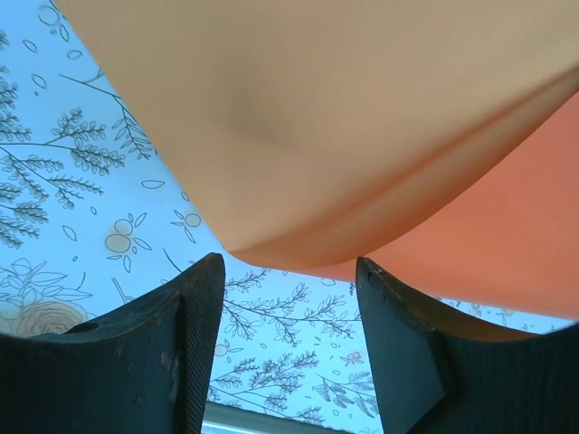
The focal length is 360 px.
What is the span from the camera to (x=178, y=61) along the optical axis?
177mm

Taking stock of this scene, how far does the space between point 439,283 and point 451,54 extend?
151mm

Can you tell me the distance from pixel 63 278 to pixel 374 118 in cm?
19.8

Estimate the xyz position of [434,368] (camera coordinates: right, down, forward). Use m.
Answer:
(0.028, 0.029, 0.067)

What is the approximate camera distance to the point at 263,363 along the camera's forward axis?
0.239 meters

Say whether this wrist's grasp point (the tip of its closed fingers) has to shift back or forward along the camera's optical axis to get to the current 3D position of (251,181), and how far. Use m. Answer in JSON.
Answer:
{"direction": "forward", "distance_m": 0.053}

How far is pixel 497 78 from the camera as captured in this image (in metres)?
0.218

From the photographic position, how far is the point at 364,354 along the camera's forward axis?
25.6 cm

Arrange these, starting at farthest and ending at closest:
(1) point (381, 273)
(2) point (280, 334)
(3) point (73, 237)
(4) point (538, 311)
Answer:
(4) point (538, 311), (2) point (280, 334), (3) point (73, 237), (1) point (381, 273)

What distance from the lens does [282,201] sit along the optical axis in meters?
0.210

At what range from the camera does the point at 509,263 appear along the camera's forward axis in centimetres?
26.3

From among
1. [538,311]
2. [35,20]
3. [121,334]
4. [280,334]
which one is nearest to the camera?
[121,334]

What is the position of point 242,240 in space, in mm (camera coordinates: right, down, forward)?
(-26, 14, 211)

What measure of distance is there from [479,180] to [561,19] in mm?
106

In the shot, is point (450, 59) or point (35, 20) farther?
point (450, 59)

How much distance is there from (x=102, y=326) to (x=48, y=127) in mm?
143

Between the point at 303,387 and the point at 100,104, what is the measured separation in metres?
0.220

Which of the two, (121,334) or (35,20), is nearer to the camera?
(121,334)

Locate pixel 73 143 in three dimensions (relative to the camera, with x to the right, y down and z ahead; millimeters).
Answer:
(-107, -38, 177)

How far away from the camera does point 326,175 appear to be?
0.694ft

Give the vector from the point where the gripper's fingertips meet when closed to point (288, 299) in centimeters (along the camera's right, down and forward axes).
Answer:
(0.0, 3.4, 8.0)

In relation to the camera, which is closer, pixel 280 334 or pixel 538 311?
pixel 280 334

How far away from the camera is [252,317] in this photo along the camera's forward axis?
22.7cm

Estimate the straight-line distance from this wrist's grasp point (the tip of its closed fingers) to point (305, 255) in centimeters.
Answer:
7.4

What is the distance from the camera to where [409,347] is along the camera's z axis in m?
0.081

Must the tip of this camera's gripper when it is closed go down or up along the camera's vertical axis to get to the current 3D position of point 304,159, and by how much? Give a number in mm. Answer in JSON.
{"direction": "up", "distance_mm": 53}

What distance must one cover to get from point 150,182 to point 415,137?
158 millimetres
